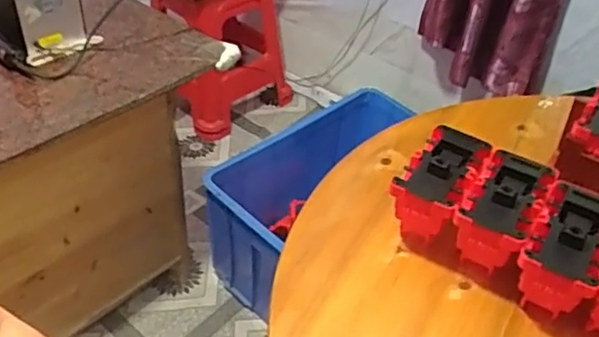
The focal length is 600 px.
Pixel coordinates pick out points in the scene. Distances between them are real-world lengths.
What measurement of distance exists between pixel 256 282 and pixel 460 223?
890mm

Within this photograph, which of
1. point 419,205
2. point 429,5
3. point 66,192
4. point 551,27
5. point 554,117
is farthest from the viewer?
point 429,5

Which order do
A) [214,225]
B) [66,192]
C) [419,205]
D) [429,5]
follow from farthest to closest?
[429,5] → [214,225] → [66,192] → [419,205]

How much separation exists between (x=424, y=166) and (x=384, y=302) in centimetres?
17.6

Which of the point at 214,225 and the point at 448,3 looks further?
the point at 448,3

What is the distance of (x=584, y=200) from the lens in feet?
2.40

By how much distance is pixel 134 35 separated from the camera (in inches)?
51.04

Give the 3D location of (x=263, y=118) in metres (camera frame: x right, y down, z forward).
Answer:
(-0.135, -0.187, 2.273)

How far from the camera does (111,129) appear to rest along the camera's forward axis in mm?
1123

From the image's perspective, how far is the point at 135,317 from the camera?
1512 mm

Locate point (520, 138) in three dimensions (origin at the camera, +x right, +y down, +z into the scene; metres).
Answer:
(0.367, -0.049, 1.002)

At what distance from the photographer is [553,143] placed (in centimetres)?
98.9

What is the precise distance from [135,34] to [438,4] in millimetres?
1073

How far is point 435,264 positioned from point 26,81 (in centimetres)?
82.3

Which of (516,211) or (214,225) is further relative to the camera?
(214,225)

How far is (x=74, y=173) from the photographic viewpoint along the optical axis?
116.5 cm

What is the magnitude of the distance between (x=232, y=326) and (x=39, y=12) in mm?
822

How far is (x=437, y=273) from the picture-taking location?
2.396 ft

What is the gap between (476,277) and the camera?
736mm

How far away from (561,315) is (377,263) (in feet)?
0.69

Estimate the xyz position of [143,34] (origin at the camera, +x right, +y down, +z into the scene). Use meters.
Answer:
(-0.330, -0.284, 1.279)

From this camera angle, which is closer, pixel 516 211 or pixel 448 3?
pixel 516 211

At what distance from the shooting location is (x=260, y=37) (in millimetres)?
2192
